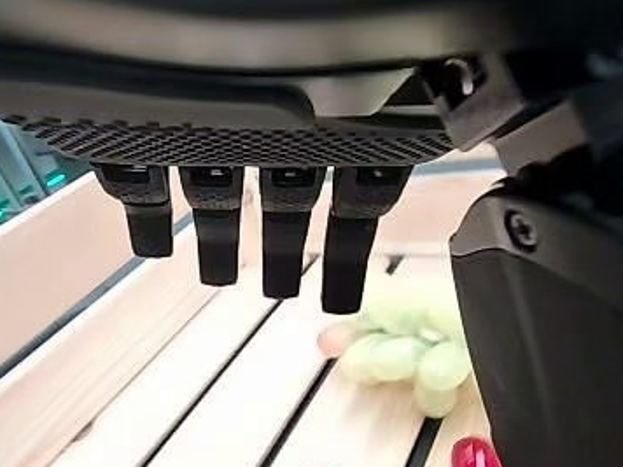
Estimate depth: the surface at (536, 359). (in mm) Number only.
75
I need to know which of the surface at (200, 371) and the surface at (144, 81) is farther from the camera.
surface at (200, 371)
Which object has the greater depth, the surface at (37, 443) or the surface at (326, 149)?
surface at (37, 443)
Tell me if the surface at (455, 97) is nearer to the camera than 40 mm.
no
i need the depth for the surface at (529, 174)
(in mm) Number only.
72
